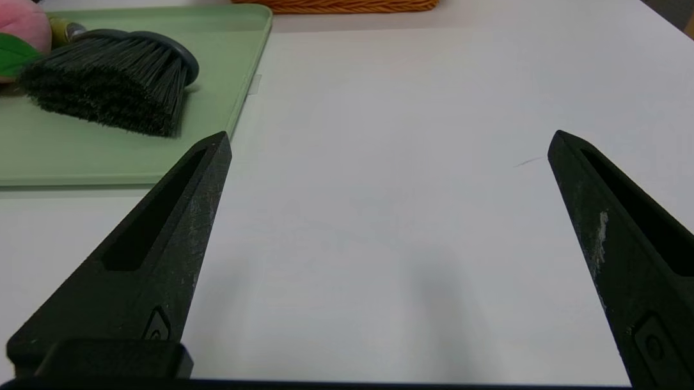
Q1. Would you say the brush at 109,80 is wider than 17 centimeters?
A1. No

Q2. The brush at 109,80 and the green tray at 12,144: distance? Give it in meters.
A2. It comes to 0.097 meters.

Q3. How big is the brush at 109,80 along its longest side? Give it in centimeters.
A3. Approximately 10.6 centimeters.

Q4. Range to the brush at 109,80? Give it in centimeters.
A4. Close to 27.6 centimeters.

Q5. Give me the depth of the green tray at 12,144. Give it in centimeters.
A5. It's 29.9 centimeters away.

